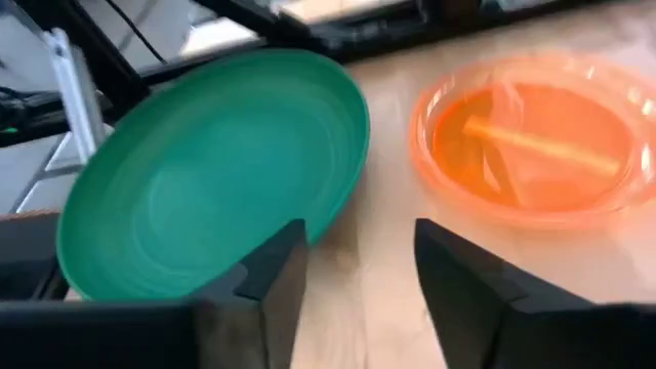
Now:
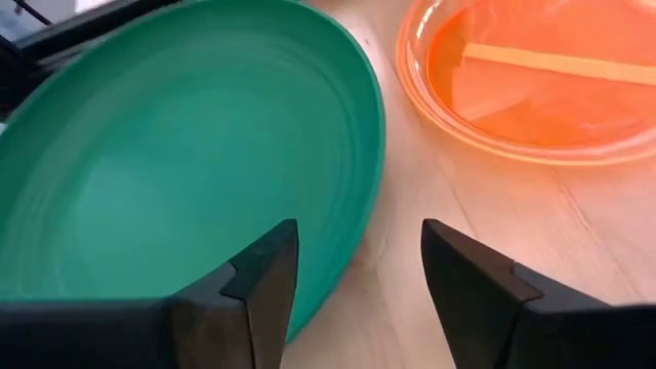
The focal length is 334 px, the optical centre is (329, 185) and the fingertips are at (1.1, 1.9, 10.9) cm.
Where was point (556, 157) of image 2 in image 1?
[521, 216]
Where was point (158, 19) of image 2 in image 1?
[231, 65]
